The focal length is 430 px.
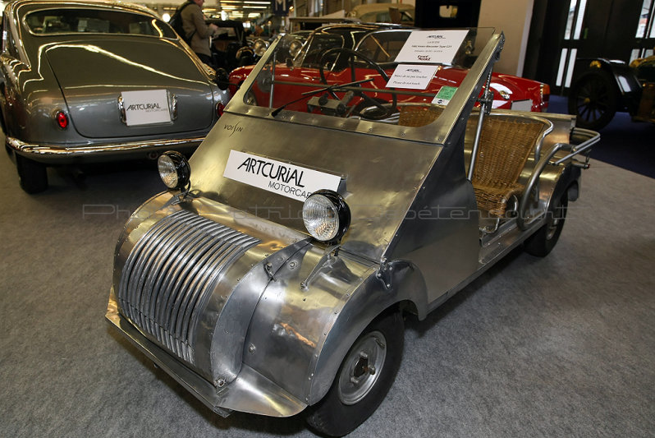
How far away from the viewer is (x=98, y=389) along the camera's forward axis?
1900 millimetres

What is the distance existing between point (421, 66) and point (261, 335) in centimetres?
144

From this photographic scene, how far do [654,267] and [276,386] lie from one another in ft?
9.58

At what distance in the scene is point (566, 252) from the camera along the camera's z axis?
3224 millimetres

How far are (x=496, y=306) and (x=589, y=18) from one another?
10.4m

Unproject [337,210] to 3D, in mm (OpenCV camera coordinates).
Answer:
(34, -27, 1417)

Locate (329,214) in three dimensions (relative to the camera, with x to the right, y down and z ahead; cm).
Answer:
(1, -1, 146)

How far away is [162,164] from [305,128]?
0.71 meters

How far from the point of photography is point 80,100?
3505 millimetres

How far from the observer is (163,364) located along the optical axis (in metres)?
1.55

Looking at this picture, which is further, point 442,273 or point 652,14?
point 652,14

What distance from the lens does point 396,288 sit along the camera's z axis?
153 cm

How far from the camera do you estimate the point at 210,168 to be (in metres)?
2.18

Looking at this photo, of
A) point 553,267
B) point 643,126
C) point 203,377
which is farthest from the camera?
point 643,126

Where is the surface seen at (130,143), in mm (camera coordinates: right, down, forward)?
(-1702, -652, 3724)

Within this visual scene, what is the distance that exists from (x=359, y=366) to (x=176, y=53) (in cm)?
408

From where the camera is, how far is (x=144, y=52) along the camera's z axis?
4.37 meters

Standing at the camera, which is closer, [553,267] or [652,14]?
[553,267]

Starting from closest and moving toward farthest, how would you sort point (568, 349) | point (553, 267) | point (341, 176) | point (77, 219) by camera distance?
point (341, 176)
point (568, 349)
point (553, 267)
point (77, 219)

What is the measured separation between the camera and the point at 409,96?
209 centimetres

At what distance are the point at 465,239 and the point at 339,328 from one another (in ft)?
2.87

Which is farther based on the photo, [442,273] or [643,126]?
[643,126]

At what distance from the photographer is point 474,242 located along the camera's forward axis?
1998mm
